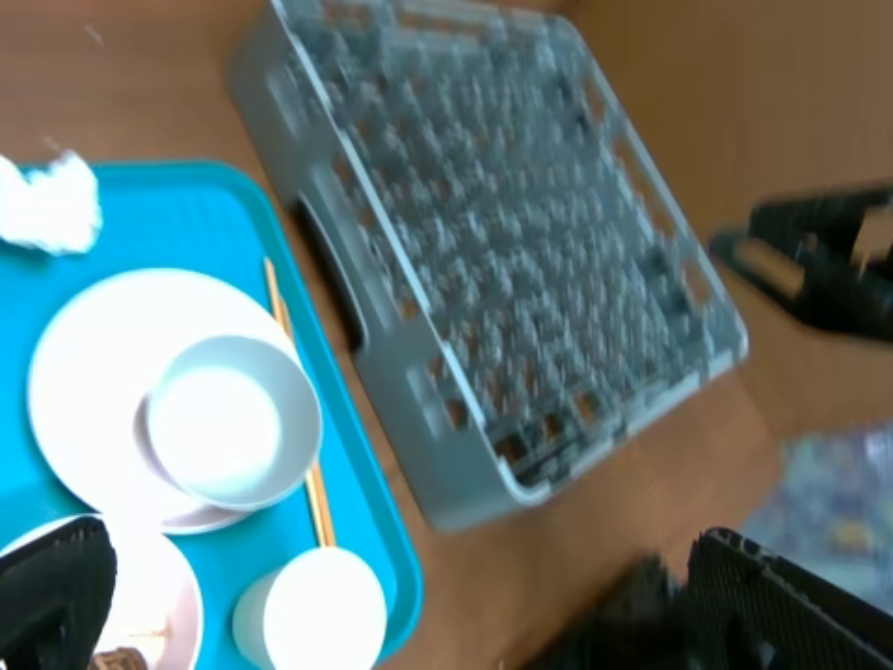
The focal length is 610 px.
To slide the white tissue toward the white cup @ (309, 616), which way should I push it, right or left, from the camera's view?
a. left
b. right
b. right
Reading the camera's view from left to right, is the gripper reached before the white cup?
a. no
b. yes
a. no
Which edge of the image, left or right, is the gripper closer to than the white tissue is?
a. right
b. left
a. right
